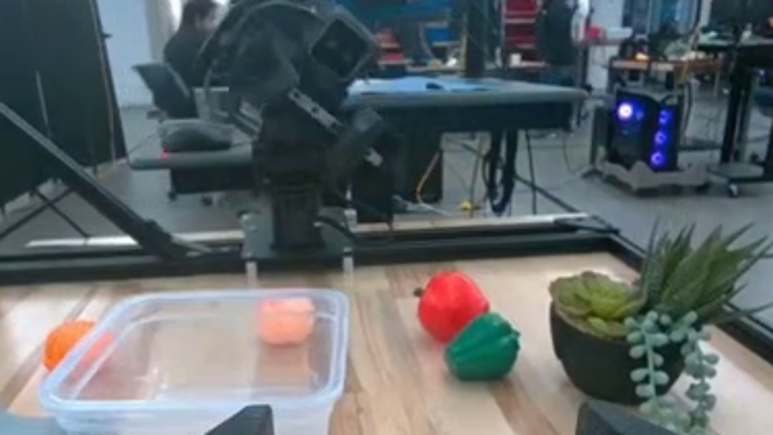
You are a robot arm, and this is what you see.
**If I flick the container at 170,363 sideways toward whichever left-or-right border of the image is closest, does it go right or left?**
Left.

**If the gripper and the red fruit at 454,302 were listed in the camera's left-to-right order, would the red fruit at 454,302 come last?**
Yes.

